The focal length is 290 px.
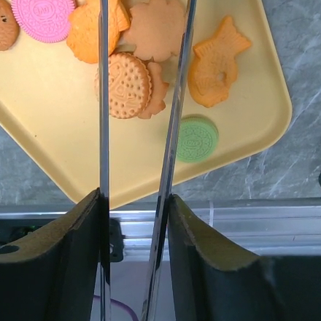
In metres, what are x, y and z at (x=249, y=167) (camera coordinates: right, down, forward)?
(0.087, 0.007, 0.282)

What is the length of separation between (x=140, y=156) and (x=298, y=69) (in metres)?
0.150

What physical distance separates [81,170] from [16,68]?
4.27 inches

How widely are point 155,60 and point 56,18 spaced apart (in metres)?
0.074

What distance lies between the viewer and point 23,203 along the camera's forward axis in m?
0.311

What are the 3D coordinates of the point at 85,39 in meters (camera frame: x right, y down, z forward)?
(-0.051, -0.082, 0.192)

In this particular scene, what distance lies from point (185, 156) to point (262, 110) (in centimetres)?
7.6

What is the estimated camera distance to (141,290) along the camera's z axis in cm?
40.1

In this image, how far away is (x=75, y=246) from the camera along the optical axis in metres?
0.085

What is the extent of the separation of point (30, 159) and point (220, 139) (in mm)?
184

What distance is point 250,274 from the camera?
38 mm

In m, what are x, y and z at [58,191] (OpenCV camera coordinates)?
(-0.110, 0.033, 0.301)

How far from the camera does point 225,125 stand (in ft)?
0.827

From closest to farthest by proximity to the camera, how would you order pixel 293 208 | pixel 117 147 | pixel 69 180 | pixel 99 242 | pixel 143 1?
pixel 99 242, pixel 143 1, pixel 117 147, pixel 69 180, pixel 293 208

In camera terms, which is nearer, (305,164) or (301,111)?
(301,111)

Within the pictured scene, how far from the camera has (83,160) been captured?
272mm

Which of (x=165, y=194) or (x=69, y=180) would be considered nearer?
(x=165, y=194)

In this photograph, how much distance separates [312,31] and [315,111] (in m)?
0.066

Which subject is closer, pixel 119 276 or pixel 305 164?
pixel 305 164

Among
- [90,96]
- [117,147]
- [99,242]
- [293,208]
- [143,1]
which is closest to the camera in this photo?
[99,242]

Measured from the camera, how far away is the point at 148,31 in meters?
0.194

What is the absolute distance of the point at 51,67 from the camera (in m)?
0.221

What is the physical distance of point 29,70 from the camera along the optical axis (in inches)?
8.76
